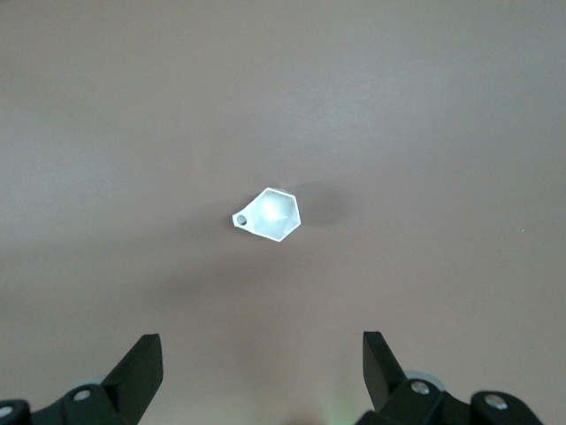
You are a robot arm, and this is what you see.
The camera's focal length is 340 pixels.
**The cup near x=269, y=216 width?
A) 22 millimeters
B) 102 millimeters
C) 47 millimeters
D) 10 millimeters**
B

